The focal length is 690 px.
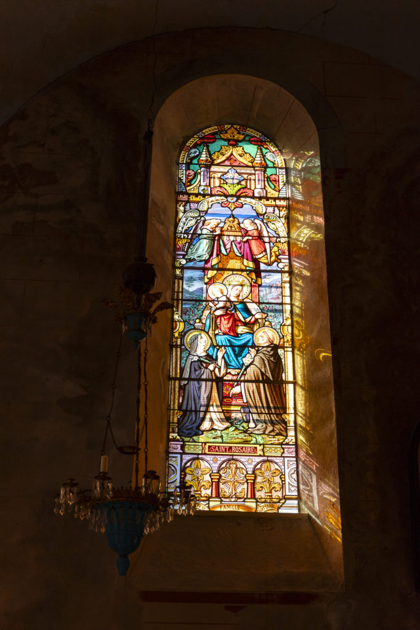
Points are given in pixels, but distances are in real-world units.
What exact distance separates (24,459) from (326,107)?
13.7 feet

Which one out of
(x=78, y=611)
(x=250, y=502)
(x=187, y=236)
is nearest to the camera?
(x=78, y=611)

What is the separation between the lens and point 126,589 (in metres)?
4.72

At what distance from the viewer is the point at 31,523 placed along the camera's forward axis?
4.93 m

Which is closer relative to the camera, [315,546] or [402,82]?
[315,546]

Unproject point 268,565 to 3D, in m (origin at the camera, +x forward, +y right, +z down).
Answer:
(5.00, 0.43, 1.83)

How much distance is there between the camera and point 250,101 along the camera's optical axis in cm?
694

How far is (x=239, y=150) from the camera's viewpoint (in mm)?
7148

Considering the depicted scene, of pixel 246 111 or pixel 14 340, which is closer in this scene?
pixel 14 340

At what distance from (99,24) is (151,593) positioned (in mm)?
5006

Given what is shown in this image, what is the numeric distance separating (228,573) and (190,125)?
4.40 m

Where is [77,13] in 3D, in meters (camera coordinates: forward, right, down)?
(6.30, -1.22, -2.76)

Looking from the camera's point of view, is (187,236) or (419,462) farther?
(187,236)

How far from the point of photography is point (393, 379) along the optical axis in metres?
5.50

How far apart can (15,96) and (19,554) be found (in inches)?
160

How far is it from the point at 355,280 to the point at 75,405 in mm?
2534

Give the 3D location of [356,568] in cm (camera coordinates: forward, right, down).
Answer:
(486, 104, 180)

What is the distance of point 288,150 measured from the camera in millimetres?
7023

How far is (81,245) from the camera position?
586 cm

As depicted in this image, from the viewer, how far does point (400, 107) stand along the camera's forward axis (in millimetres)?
6539

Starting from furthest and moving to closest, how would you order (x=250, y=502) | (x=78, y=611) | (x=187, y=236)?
(x=187, y=236) → (x=250, y=502) → (x=78, y=611)

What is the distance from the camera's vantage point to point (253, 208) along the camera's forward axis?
6.82 m

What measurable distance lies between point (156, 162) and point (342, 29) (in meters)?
2.26
